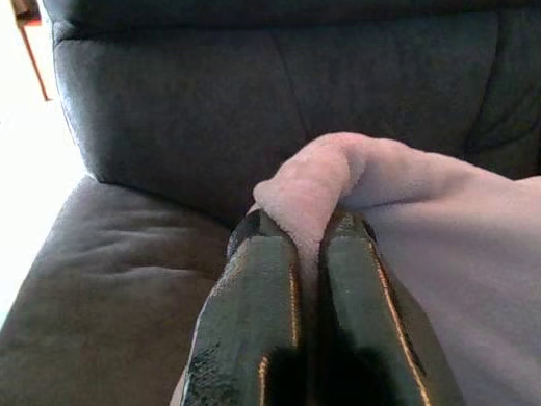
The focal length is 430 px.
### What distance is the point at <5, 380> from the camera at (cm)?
33.9 cm

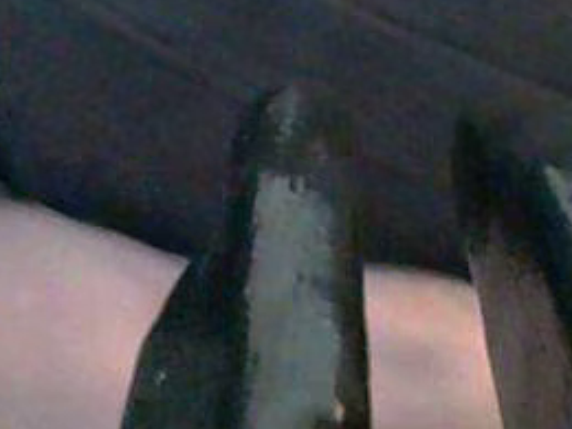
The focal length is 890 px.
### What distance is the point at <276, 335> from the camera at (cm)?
6.2 cm

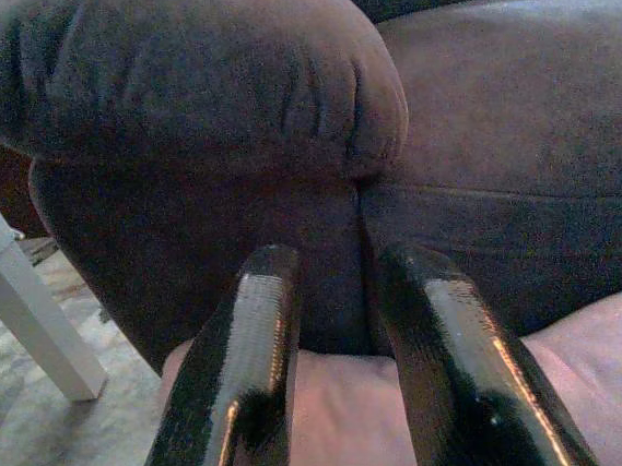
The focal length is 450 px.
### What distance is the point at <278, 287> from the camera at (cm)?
7.4 cm

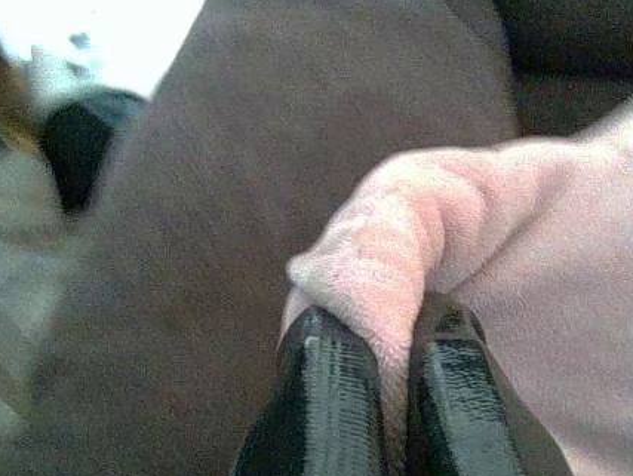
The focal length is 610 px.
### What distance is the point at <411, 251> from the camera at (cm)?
8.7 cm

